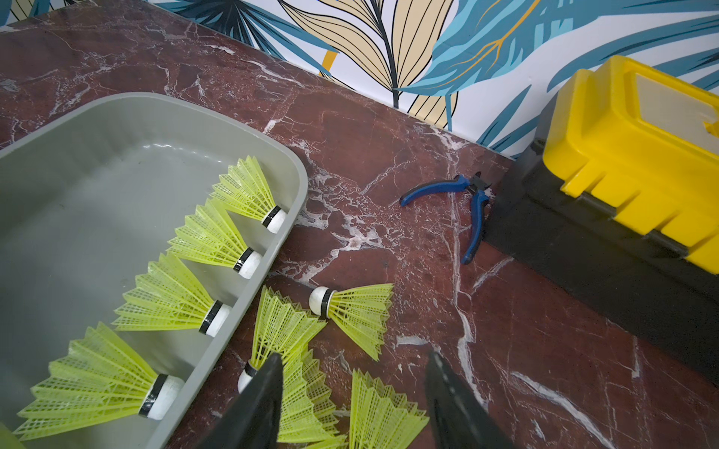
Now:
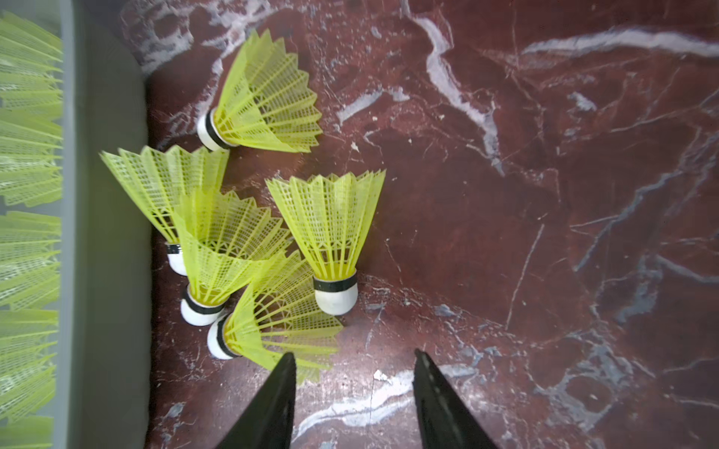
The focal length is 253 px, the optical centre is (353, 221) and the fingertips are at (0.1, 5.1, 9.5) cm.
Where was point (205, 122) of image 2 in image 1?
[323, 295]
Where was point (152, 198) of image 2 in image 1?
[268, 331]
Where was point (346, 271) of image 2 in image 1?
out of view
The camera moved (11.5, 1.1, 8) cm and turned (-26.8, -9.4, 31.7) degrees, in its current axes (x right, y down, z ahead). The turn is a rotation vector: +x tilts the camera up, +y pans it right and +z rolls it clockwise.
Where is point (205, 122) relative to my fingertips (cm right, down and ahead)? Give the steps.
Same point in image 1: (323, 295)
Lens distortion: small
Corrected for the turn = (323, 295) rotated by (26.8, 9.4, -31.7) degrees = (374, 173)
Parallax in x = 374 - 205 = 169 px
Pixels from centre = 374 - 353 = 21 px
Depth = (focal length * move right - pixels from centre * move ahead) / parallax = (253 * 11.5 - 21 * 8) / 169 = (2909.5 - 168) / 169 = 2741.5 / 169 = 16.2 cm
Right of the camera ~ -9.5 cm
Down from the camera ~ -5.9 cm
From the fingertips = (right, down, depth) - fingertips = (-9.5, -5.9, 16.2) - (0.1, 5.1, 9.5) = (-9.6, -11.0, 6.7) cm
Would closing now pinch that exact spot? no
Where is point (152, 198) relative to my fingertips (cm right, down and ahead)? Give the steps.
Same point in image 1: (268, 331)
Lens distortion: small
Corrected for the turn = (268, 331) rotated by (26.8, 9.4, -31.7) degrees = (348, 224)
Parallax in x = 348 - 152 = 196 px
Pixels from centre = 348 - 353 = -5 px
Depth = (focal length * move right - pixels from centre * move ahead) / parallax = (253 * 11.5 - (-5) * 8) / 196 = (2909.5 - (-40)) / 196 = 2949.5 / 196 = 15.0 cm
Right of the camera = (x - centre x) * depth / focal length = (152 - 353) * 15.0 / 253 = -11.9 cm
Down from the camera = (y - centre y) * depth / focal length = (198 - 221) * 15.0 / 253 = -1.4 cm
From the fingertips = (right, down, depth) - fingertips = (-11.9, -1.4, 15.0) - (0.1, 5.1, 9.5) = (-12.0, -6.5, 5.5) cm
Would closing now pinch that exact spot? no
